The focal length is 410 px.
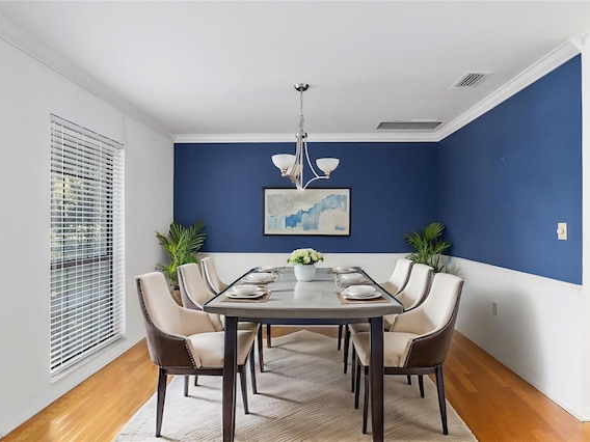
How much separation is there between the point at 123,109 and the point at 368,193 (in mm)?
3308

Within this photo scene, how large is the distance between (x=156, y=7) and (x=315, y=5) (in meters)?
0.90

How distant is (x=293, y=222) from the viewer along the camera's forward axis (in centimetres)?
587

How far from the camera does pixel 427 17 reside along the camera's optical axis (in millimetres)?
2432

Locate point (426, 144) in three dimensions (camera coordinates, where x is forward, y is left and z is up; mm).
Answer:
(5807, -1855, 1077)

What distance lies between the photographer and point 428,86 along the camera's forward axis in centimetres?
372

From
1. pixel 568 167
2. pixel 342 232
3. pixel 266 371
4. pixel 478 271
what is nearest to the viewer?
pixel 568 167

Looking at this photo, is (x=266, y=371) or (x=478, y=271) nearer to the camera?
(x=266, y=371)

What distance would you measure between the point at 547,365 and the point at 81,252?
3.88 meters

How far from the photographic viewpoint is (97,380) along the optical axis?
347cm

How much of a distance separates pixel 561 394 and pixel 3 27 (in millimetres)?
4408

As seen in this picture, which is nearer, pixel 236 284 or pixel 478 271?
pixel 236 284

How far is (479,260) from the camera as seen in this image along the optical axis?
4.39 metres

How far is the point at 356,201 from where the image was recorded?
587 centimetres

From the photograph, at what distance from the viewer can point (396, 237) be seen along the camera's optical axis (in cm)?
583

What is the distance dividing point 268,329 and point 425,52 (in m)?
3.00

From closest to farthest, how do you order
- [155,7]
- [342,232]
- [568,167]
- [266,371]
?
[155,7]
[568,167]
[266,371]
[342,232]

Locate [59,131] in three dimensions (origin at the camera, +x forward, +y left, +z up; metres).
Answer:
(3.29, 1.84, 0.70)

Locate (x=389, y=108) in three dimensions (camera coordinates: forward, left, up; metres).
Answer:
(4.45, -1.02, 1.22)

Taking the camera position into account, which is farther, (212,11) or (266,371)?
(266,371)

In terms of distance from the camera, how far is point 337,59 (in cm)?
308

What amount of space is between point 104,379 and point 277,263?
285 cm

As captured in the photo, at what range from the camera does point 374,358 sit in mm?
2399
